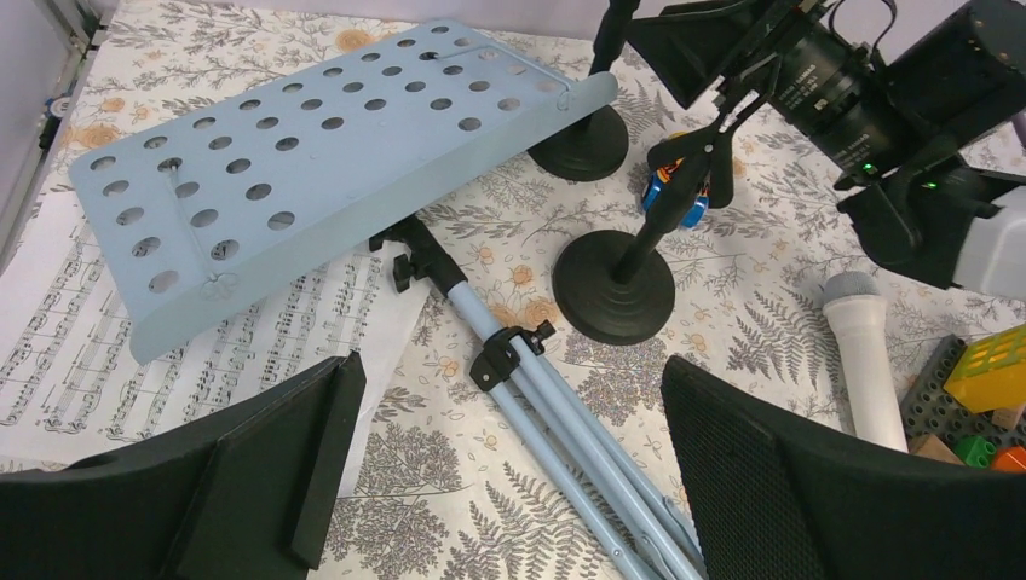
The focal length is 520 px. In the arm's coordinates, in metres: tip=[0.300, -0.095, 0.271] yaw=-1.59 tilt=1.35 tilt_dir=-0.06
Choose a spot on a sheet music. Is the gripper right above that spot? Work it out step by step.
Sheet music: at (73, 351)
Spot straight below the gripper: (456, 481)
Gap right in the image ≈ -0.284 m
Gap up in the image ≈ 0.084 m
Image right, in the arm's axes = (cos(yaw), sin(yaw)) = (cos(-1.59), sin(-1.59)) = (-0.019, -1.000)
Image up, in the arm's axes = (-sin(yaw), cos(yaw)) = (1.000, -0.019)
Move = gap right * image right + gap up * image up = -0.284 * (-0.019, -1.000) + 0.084 * (1.000, -0.019) = (0.089, 0.282) m
Target = tip + move = (0.300, -0.095) + (0.089, 0.282) = (0.389, 0.187) m
Length of the move = sqrt(0.089^2 + 0.282^2) = 0.296 m
Lined up (within 0.02 m)? 0.296 >= 0.02, so no
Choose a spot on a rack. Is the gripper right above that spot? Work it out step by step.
Rack: at (327, 157)
Spot straight below the gripper: (456, 481)
Gap right in the image ≈ -0.121 m
Gap up in the image ≈ 0.240 m
Image right, in the arm's axes = (cos(yaw), sin(yaw)) = (cos(-1.59), sin(-1.59)) = (-0.019, -1.000)
Image up, in the arm's axes = (-sin(yaw), cos(yaw)) = (1.000, -0.019)
Move = gap right * image right + gap up * image up = -0.121 * (-0.019, -1.000) + 0.240 * (1.000, -0.019) = (0.242, 0.116) m
Target = tip + move = (0.300, -0.095) + (0.242, 0.116) = (0.542, 0.021) m
Length of the move = sqrt(0.242^2 + 0.116^2) = 0.268 m
Lined up (within 0.02 m)? 0.268 >= 0.02, so no
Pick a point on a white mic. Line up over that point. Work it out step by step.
White mic: at (863, 351)
Spot straight below the gripper: (456, 481)
Gap right in the image ≈ 0.338 m
Gap up in the image ≈ 0.107 m
Image right, in the arm's axes = (cos(yaw), sin(yaw)) = (cos(-1.59), sin(-1.59)) = (-0.019, -1.000)
Image up, in the arm's axes = (-sin(yaw), cos(yaw)) = (1.000, -0.019)
Move = gap right * image right + gap up * image up = 0.338 * (-0.019, -1.000) + 0.107 * (1.000, -0.019) = (0.101, -0.340) m
Target = tip + move = (0.300, -0.095) + (0.101, -0.340) = (0.401, -0.435) m
Length of the move = sqrt(0.101^2 + (-0.340)^2) = 0.355 m
Already lined up (within 0.02 m)? 0.355 >= 0.02, so no
